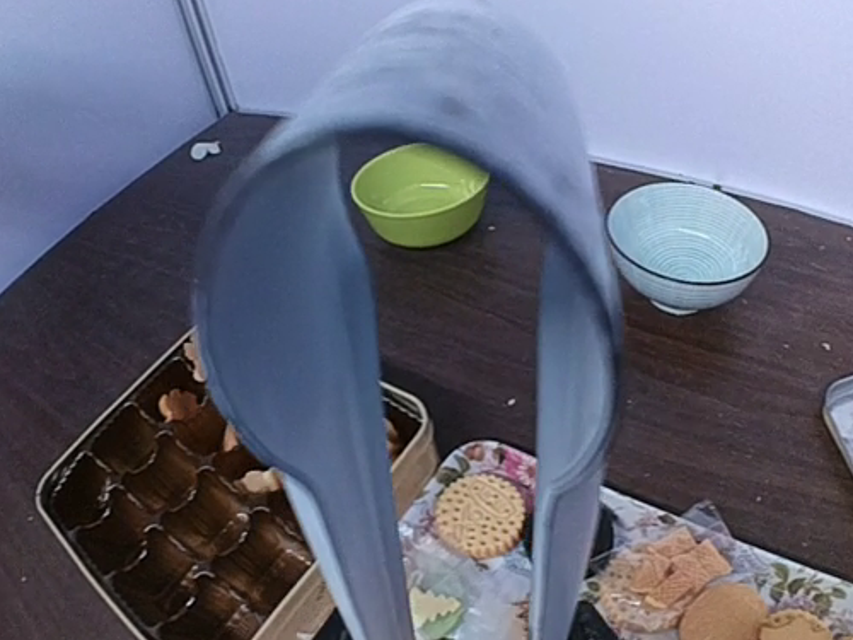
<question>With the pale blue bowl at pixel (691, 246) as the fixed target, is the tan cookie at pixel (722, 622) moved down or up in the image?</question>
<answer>up</answer>
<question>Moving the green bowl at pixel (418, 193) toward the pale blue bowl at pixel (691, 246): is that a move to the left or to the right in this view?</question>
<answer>right</answer>
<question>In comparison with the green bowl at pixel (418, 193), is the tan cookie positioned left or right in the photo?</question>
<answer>right</answer>
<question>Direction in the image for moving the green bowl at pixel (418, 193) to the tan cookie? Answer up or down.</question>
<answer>down</answer>
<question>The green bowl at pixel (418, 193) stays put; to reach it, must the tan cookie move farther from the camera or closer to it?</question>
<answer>farther</answer>
